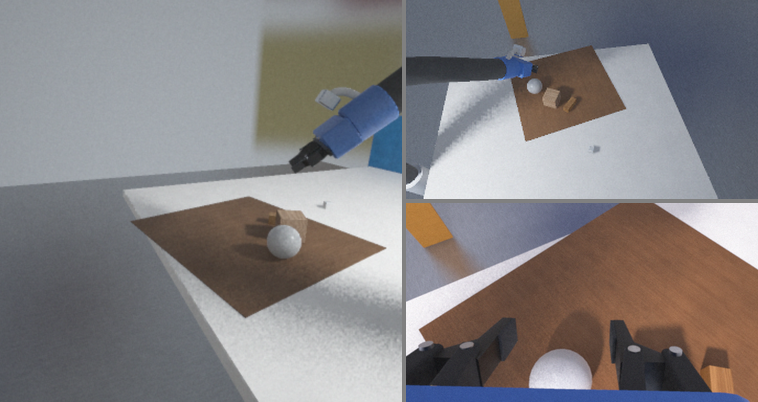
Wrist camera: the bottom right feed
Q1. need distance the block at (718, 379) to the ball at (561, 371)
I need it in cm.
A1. 17.9 centimetres

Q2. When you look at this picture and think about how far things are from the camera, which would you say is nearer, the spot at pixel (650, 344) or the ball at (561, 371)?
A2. the ball at (561, 371)

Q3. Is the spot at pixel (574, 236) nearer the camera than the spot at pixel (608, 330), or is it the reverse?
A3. the spot at pixel (608, 330)

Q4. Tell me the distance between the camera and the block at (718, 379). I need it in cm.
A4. 25.4 centimetres

